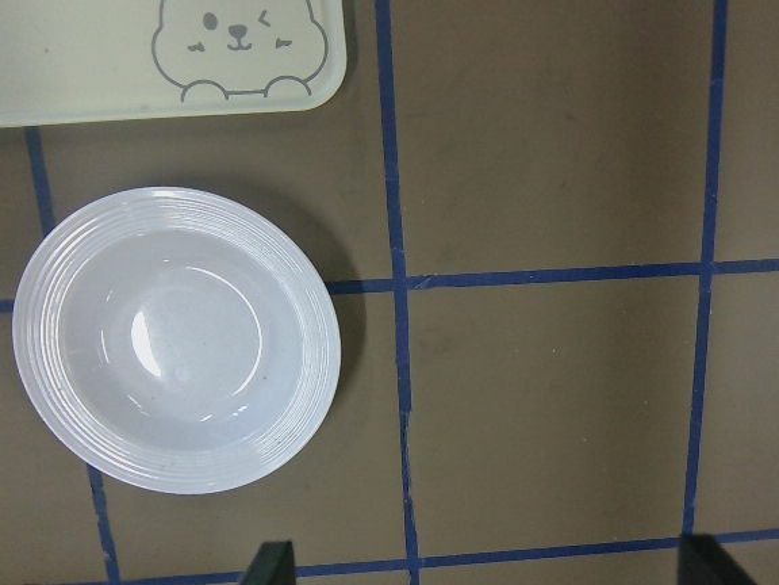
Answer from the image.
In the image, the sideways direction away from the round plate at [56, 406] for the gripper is right.
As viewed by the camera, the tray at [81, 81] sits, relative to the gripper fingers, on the left.
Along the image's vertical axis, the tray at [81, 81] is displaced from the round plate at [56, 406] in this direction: up.
